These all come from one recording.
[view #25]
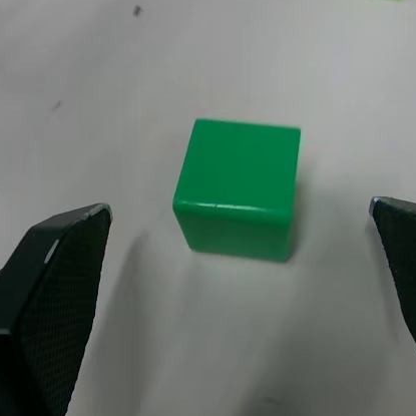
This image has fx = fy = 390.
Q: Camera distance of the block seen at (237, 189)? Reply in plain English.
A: Depth: 10.0 cm.
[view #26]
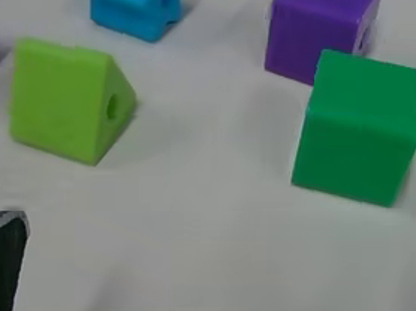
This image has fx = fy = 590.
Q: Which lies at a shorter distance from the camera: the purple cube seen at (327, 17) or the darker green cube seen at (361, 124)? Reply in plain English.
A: The darker green cube sits closer.
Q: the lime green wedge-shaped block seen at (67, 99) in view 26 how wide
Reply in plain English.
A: About 3.9 cm across.
